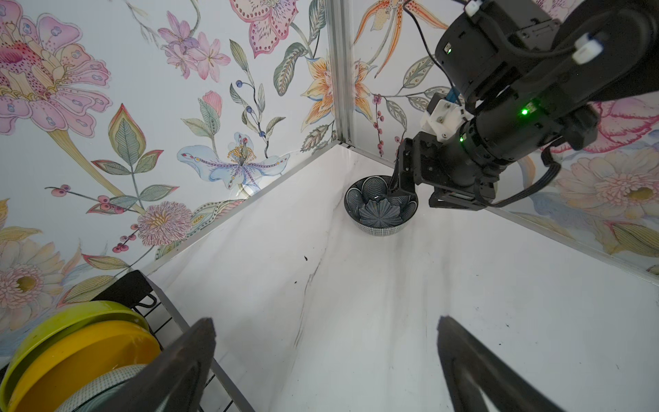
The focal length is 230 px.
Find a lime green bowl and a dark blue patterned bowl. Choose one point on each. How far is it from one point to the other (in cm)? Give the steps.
Lime green bowl: pixel (85, 313), depth: about 24.4 cm
Dark blue patterned bowl: pixel (381, 215), depth: about 40.6 cm
Gap across the image: about 36.1 cm
Depth gap = 40.6 - 24.4 = 16.2 cm
Distance = sqrt(gap across the image^2 + depth gap^2) = sqrt(36.1^2 + 16.2^2) = 39.6 cm
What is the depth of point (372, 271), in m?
0.35
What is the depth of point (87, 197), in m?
0.35
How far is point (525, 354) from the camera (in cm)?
26.0
